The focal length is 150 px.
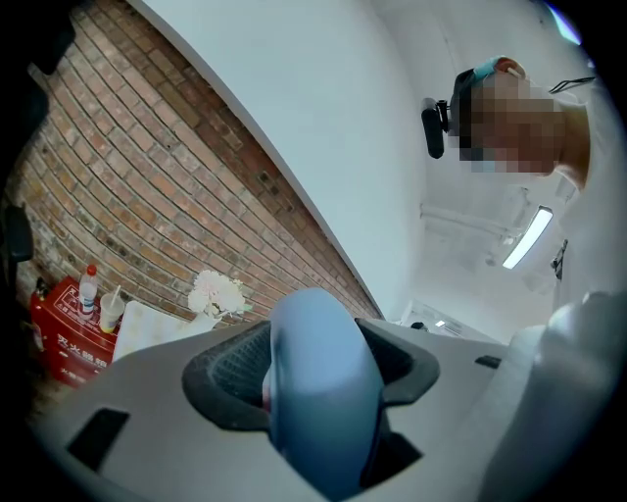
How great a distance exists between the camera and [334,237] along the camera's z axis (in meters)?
0.87

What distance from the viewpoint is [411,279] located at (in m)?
2.86

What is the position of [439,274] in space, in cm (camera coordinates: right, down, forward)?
(259.3, 49.6, 250.8)

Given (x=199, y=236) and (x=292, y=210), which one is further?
(x=292, y=210)

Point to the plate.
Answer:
(317,393)

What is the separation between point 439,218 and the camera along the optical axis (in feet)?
5.84

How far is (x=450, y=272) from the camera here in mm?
2289

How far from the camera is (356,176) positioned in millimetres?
775

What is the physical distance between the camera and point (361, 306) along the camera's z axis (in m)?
1.91

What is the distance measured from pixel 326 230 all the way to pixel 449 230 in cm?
248.3

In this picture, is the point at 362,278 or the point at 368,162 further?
the point at 362,278

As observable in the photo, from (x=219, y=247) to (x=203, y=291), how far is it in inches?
15.09

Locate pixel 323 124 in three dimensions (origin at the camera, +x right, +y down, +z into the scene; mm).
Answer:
(43, -558, 537)

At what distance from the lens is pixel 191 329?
30.2cm

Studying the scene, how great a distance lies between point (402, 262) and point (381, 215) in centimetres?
119.0

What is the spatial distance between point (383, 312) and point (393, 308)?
0.57 metres

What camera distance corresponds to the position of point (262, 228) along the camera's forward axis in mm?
709

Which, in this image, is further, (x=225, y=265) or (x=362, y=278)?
(x=362, y=278)
